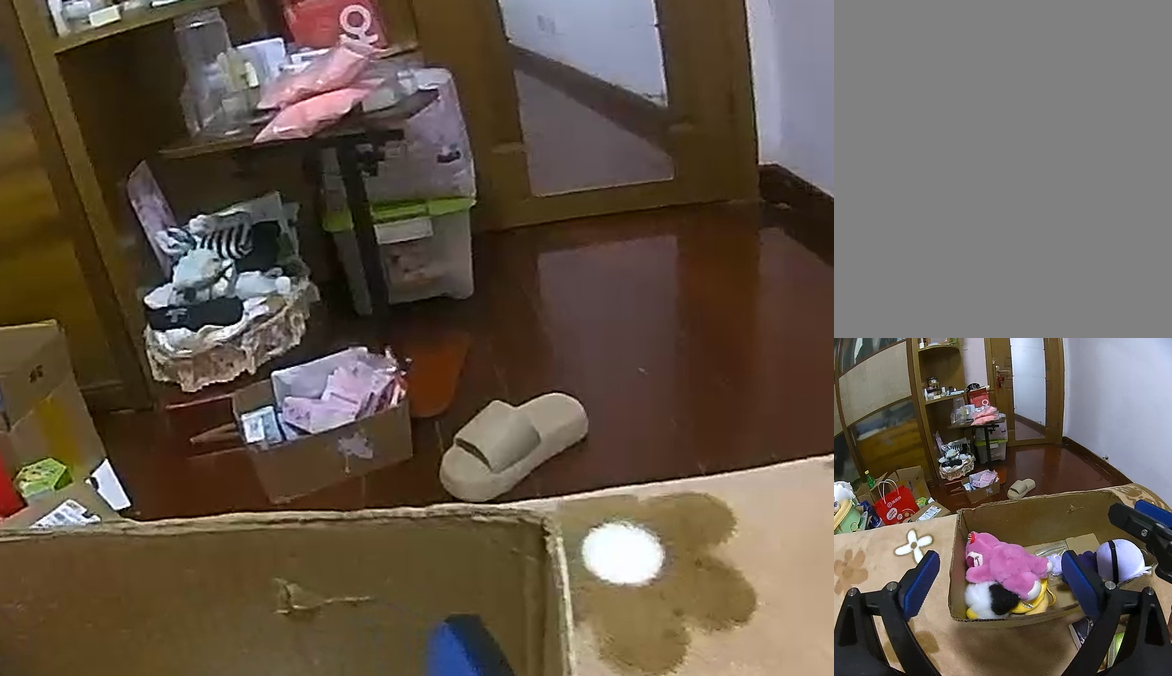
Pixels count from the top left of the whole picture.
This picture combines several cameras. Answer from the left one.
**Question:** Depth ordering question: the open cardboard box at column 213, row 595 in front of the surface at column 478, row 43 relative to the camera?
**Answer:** yes

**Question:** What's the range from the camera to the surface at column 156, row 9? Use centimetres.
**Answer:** About 108.7 centimetres.

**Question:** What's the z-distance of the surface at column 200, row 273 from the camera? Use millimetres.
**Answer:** Roughly 1218 millimetres.

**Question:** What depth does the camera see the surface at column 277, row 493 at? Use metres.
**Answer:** Close to 1.071 metres.

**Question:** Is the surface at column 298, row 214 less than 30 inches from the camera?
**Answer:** no

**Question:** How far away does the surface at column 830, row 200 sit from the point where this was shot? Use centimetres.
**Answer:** Somewhere near 163.9 centimetres.

